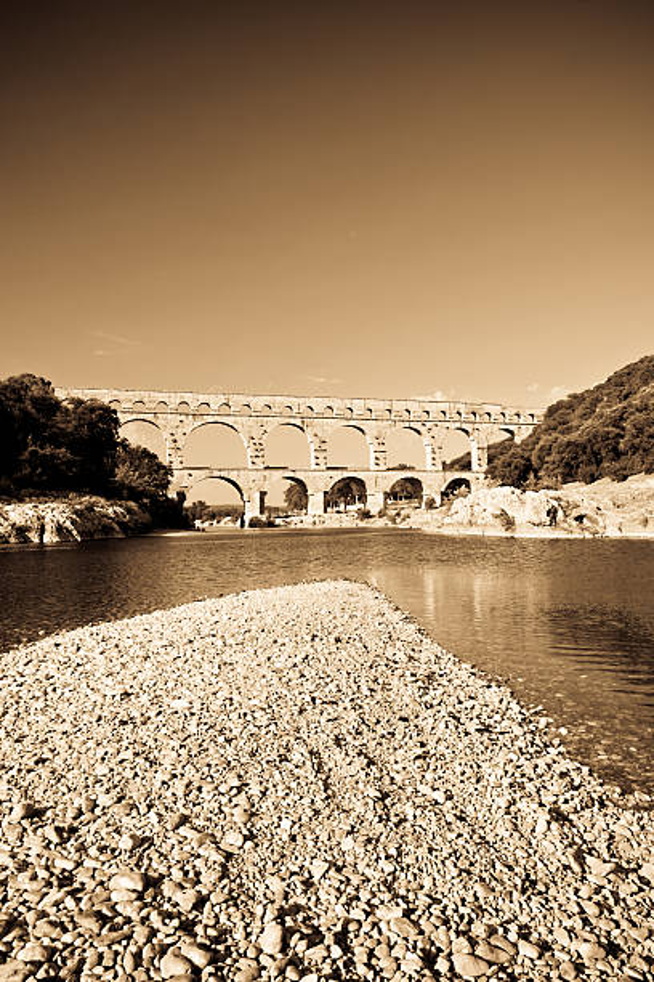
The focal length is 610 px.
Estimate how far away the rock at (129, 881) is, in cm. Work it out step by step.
Edge pixels: (110, 880), (146, 882)
True size ≈ 19.8 cm
Size in pixels = √((146 - 110)² + (882 - 880)²) = 36 px
Distance = focal length × true size / size in pixels = 610 × 19.8 / 36 = 335.5 cm
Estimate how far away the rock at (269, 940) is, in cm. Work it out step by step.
Edge pixels: (274, 921), (274, 956)
True size ≈ 17.3 cm
Size in pixels = 956 - 921 = 35 px
Distance = focal length × true size / size in pixels = 610 × 17.3 / 35 = 301.5 cm
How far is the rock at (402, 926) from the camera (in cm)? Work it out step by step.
Edge pixels: (391, 918), (416, 937)
True size ≈ 15.6 cm
Size in pixels = √((416 - 391)² + (937 - 918)²) = 31 px
Distance = focal length × true size / size in pixels = 610 × 15.6 / 31 = 307.0 cm
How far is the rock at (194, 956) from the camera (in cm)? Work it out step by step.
Edge pixels: (180, 946), (210, 962)
True size ≈ 16.3 cm
Size in pixels = √((210 - 180)² + (962 - 946)²) = 34 px
Distance = focal length × true size / size in pixels = 610 × 16.3 / 34 = 292.4 cm
